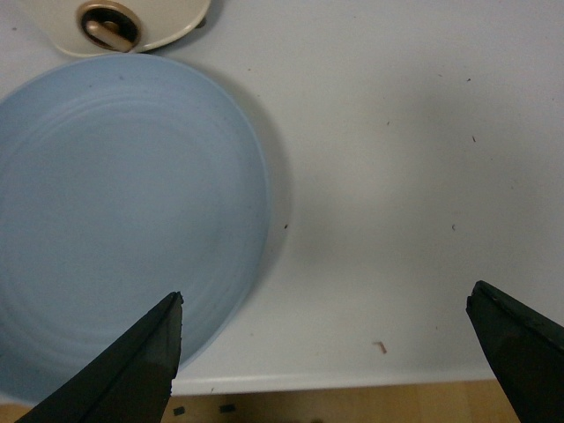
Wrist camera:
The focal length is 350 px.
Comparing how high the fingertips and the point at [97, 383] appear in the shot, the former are higher.
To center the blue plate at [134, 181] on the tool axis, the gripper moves 11.2 centimeters left and 3.2 centimeters down.
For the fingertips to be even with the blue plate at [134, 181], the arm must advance 14.8 centimeters.
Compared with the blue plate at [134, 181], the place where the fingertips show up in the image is lower.
